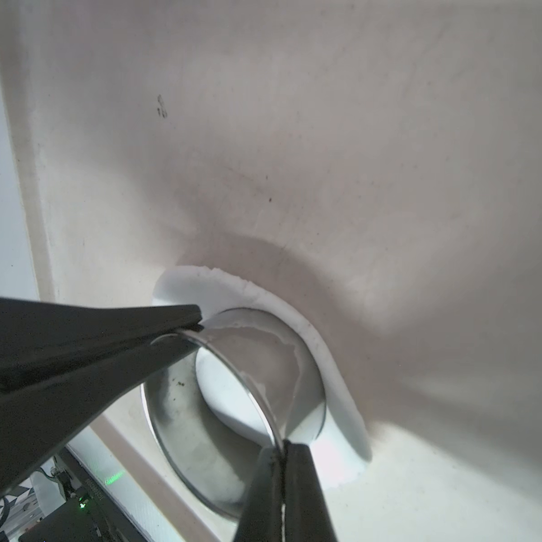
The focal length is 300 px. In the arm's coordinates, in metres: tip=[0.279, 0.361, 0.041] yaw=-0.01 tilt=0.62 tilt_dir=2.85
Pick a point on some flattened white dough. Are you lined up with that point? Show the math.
Flattened white dough: pixel (334, 385)
Spot straight below the gripper: (294, 423)
Error right in the image ≈ 0.009 m
Error up in the image ≈ 0.011 m
Image right, in the arm's axes = (cos(yaw), sin(yaw)) = (cos(-0.01), sin(-0.01)) = (1.000, -0.010)
Image up, in the arm's axes = (-sin(yaw), cos(yaw)) = (0.010, 1.000)
Move = error right × image right + error up × image up = 0.009 × (1.000, -0.010) + 0.011 × (0.010, 1.000) = (0.009, 0.011) m
New position = tip + move = (0.279, 0.361) + (0.009, 0.011) = (0.288, 0.372) m
Length of the move = √(0.009² + 0.011²) = 0.014 m
Lined up (within 0.02 m)? 0.014 < 0.02, so yes
